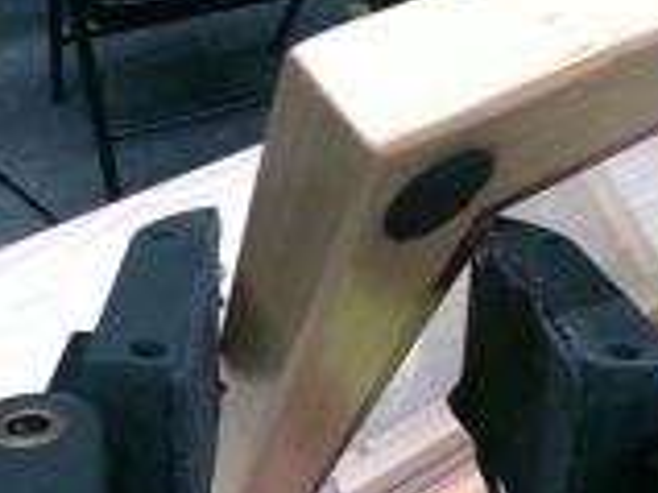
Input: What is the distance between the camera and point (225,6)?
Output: 1156 mm
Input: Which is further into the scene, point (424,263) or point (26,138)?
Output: point (26,138)
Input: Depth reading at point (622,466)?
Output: 78 mm
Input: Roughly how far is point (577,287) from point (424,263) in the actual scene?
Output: 15 mm
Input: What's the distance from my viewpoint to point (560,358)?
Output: 79 mm
